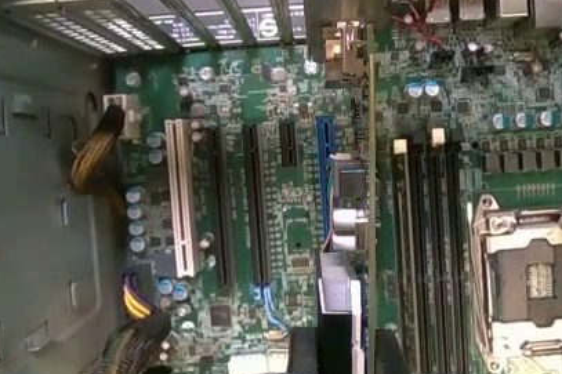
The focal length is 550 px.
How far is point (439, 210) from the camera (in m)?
0.30
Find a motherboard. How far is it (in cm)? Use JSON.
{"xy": [532, 158], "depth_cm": 29.6}
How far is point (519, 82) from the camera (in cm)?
30.0
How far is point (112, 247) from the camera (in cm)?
29.8
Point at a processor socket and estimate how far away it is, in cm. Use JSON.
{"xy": [539, 258], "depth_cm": 30.3}
